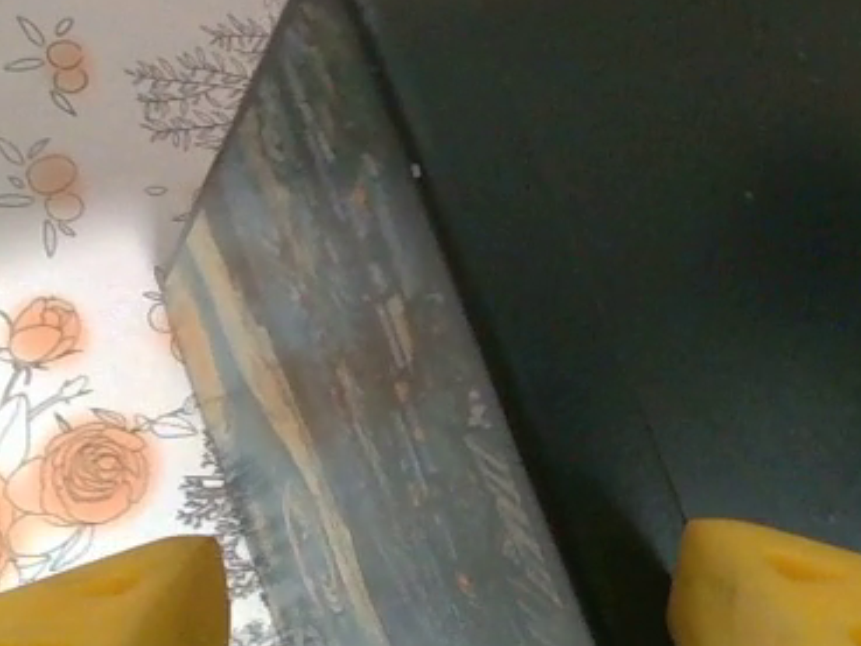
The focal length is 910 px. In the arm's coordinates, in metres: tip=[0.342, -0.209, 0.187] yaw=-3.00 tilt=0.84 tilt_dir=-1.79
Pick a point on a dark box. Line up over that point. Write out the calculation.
Dark box: pixel (409, 278)
Spot straight below the gripper: (227, 552)
Offset right in the image: about -0.003 m
Offset up in the image: about 0.034 m
Image right, in the arm's axes = (cos(yaw), sin(yaw)) = (cos(-3.00), sin(-3.00)) = (-0.990, -0.141)
Image up, in the arm's axes = (-sin(yaw), cos(yaw)) = (0.141, -0.990)
Move = offset right * image right + offset up * image up = -0.003 * (-0.990, -0.141) + 0.034 * (0.141, -0.990) = (0.008, -0.033) m
Goal = tip + move = (0.342, -0.209) + (0.008, -0.033) = (0.350, -0.242) m
Length of the move = sqrt(0.008^2 + (-0.033)^2) = 0.034 m
Lined up before moving (within 0.02 m)? 0.034 >= 0.02, so no
